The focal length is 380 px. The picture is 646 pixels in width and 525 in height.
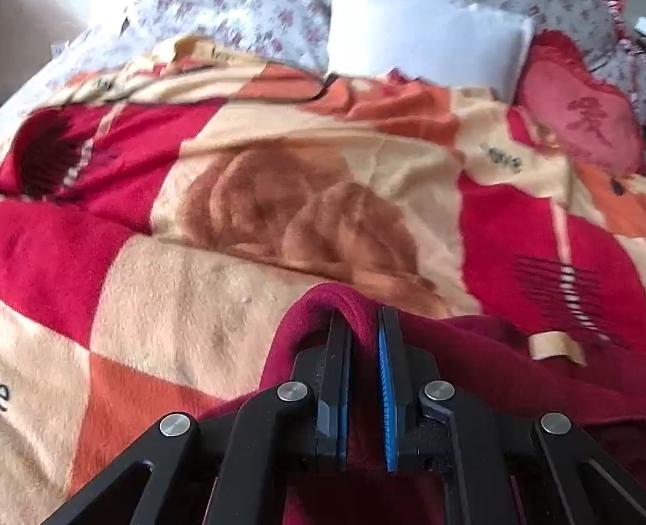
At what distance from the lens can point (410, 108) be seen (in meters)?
0.38

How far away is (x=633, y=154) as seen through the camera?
607mm

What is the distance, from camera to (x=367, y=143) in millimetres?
304

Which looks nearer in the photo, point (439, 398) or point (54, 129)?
point (439, 398)

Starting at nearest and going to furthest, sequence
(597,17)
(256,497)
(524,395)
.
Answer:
(256,497)
(524,395)
(597,17)

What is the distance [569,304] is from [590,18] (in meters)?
0.79

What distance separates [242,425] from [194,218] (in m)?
0.20

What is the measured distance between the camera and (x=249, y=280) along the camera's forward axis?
0.692 ft

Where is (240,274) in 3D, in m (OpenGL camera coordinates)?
(-0.047, -0.007, -0.212)

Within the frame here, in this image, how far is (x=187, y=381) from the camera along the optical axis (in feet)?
0.60

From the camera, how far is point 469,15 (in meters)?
0.55

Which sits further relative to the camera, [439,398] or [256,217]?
[256,217]

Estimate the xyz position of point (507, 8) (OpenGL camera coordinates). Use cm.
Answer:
(37.9, 53.0, -59.0)

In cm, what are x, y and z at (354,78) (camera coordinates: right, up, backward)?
(3.5, 22.4, -42.1)

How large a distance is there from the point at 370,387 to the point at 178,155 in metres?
0.23

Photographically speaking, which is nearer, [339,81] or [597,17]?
[339,81]

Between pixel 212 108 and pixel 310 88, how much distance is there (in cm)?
12.4

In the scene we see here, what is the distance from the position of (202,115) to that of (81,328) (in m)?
0.20

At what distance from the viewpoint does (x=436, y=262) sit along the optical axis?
30.6 centimetres

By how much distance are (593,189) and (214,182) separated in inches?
20.04

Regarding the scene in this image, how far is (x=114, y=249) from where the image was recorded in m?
0.20

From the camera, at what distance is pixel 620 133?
604 millimetres

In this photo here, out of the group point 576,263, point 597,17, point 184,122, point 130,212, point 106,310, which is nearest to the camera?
point 106,310
